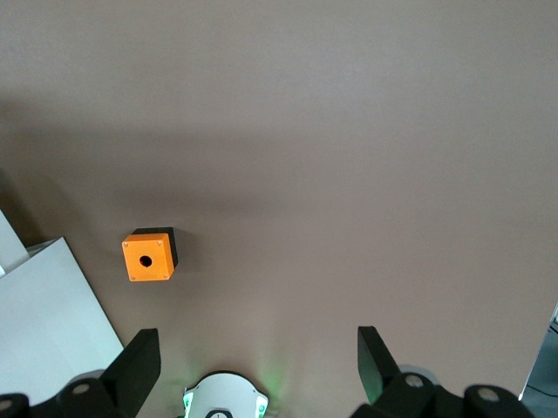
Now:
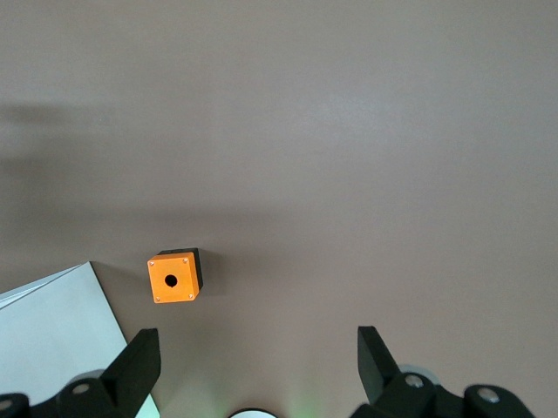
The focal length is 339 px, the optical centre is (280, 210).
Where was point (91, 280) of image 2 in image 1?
[66, 256]
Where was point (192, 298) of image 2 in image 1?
[166, 277]
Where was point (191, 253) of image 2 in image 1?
[165, 235]
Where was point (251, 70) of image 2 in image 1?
[229, 47]
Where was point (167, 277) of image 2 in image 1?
[142, 258]
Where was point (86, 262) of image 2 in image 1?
[60, 237]
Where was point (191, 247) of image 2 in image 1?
[166, 226]
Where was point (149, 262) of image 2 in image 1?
[123, 243]
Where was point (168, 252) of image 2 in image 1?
[143, 231]
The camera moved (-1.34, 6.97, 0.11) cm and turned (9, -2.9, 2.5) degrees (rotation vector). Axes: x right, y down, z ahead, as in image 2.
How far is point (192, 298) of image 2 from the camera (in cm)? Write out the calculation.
In image 1: (166, 277)
Lens distortion: small
Corrected for the turn = (166, 277) rotated by (-9, 2.9, -2.5) degrees = (184, 338)
Disparity in y = 338 - 298 = 40 px
Pixels from centre = 338 - 210 = 128 px
Depth = (focal length * move down - pixels from centre * move ahead) / disparity = (339 * 6.97 - 128 * 0.11) / 40 = (2362.83 - 14.08) / 40 = 2348.75 / 40 = 58.7 cm
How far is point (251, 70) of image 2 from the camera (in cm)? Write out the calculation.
In image 1: (229, 47)
Lens distortion: small
Corrected for the turn = (229, 47) rotated by (-9, 2.9, -2.5) degrees = (243, 111)
Disparity in y = 111 - 70 = 41 px
Pixels from centre = 111 - 210 = -99 px
Depth = (focal length * move down - pixels from centre * move ahead) / disparity = (339 * 6.97 - (-99) * 0.11) / 41 = (2362.83 - (-10.89)) / 41 = 2373.72 / 41 = 57.9 cm
